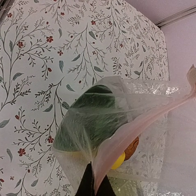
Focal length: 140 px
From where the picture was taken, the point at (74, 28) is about 0.359 meters away.
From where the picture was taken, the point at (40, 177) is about 0.270 meters away.
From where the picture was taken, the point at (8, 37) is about 0.256 meters away.
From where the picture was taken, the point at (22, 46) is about 0.275 meters away.
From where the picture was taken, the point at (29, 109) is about 0.277 meters away.
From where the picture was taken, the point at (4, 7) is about 0.248 meters away.
